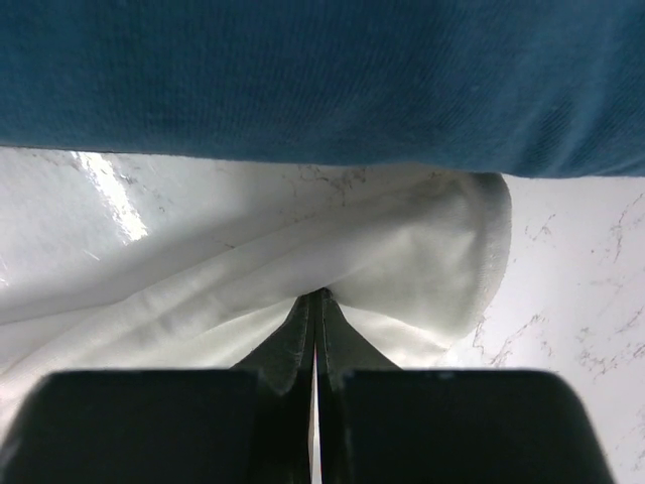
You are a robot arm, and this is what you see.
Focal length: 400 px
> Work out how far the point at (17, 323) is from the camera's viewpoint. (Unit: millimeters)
Seen from the camera, the point at (17, 323) lies at a depth of 129 mm.
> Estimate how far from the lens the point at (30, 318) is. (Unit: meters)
The estimated depth of the point at (30, 318) from the camera is 0.129 m.
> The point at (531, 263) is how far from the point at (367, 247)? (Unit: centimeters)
The real-world distance between the point at (367, 247) and the point at (531, 263) is approximately 7.9 cm.
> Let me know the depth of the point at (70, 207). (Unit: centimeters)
The point at (70, 207) lies at roughly 11.4 cm from the camera.
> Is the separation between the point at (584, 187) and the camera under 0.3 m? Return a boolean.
true
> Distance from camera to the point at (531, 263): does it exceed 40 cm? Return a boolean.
false
